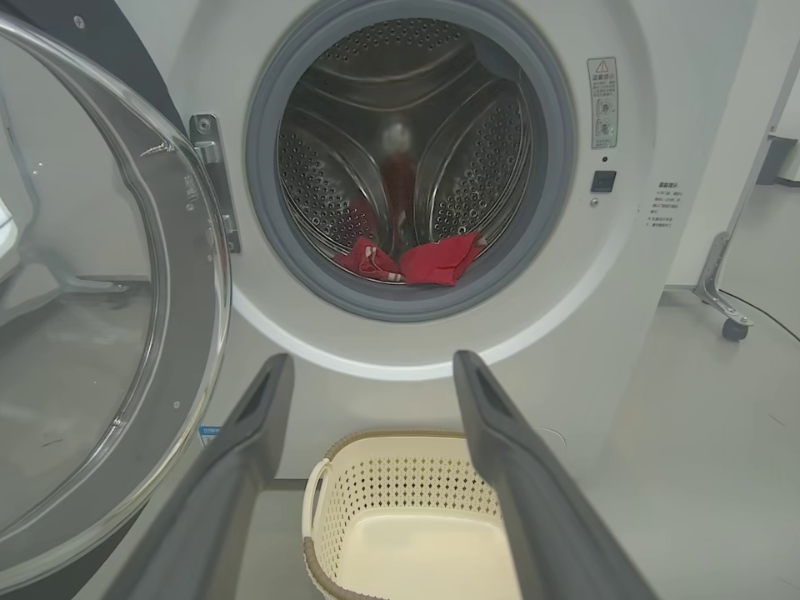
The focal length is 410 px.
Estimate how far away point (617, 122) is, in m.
0.37
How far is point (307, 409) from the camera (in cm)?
52.8
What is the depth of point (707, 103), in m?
0.35
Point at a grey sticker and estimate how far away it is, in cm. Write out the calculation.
Pixel: (602, 65)
Endpoints: (601, 58), (606, 147)
Size in the image = √((606 - 601)² + (147 - 58)²) = 89 px
Actual size ≈ 7.6 cm
Distance = focal length × actual size / size in the image = 410 × 7.6 / 89 = 35.0 cm
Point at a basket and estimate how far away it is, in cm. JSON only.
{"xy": [405, 538], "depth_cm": 52.8}
